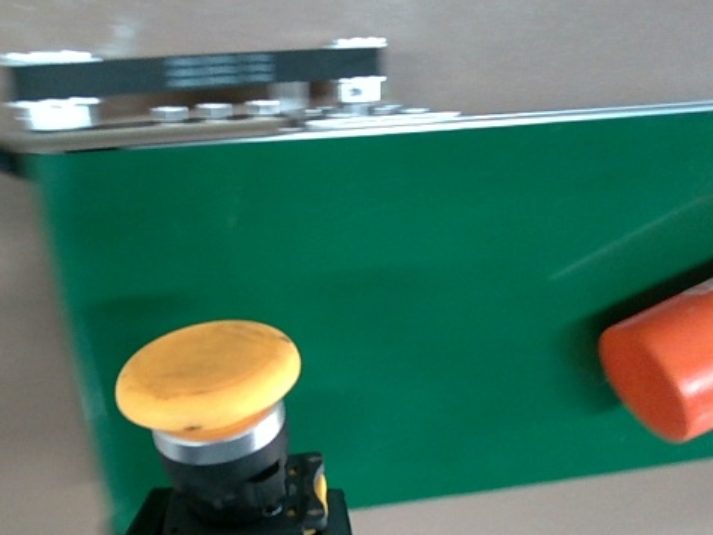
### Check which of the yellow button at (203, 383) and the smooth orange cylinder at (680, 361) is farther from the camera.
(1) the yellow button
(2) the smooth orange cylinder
(2) the smooth orange cylinder

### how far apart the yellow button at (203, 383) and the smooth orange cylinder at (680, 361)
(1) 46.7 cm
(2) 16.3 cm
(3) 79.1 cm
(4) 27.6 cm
(2) 16.3 cm

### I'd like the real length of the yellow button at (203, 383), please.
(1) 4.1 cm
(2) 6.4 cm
(1) 4.1 cm

